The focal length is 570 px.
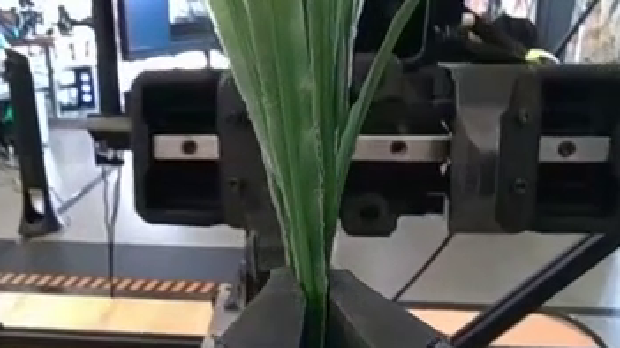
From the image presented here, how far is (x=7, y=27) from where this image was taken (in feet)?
12.65

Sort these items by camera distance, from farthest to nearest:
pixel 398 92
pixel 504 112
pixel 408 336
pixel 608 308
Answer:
1. pixel 608 308
2. pixel 398 92
3. pixel 504 112
4. pixel 408 336

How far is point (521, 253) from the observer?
3.05 meters

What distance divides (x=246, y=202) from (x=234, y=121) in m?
0.03

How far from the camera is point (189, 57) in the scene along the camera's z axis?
129.7 cm

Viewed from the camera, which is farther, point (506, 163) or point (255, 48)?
point (506, 163)

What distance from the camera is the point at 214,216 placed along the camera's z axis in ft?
0.74

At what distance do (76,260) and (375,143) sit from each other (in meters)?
2.75

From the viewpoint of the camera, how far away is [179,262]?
106.30 inches

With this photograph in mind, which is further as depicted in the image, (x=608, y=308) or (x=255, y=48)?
(x=608, y=308)

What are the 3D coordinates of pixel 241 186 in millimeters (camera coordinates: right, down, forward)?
(-25, 5, 207)

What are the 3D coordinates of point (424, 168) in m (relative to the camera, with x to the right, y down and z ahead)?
(0.043, -0.002, 0.222)

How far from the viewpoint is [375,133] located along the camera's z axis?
0.720 feet

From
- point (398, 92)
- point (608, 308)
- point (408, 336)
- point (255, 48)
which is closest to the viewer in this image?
point (408, 336)

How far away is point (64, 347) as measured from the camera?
23.15 inches

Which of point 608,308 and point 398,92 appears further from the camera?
point 608,308

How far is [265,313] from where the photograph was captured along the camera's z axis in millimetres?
84

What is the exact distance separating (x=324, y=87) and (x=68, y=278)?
2.70m

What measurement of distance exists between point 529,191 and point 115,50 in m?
1.03

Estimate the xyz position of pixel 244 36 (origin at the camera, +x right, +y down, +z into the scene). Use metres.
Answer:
(-0.011, -0.023, 0.099)

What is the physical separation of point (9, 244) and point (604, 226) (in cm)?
310.4

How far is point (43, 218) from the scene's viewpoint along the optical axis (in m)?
3.03
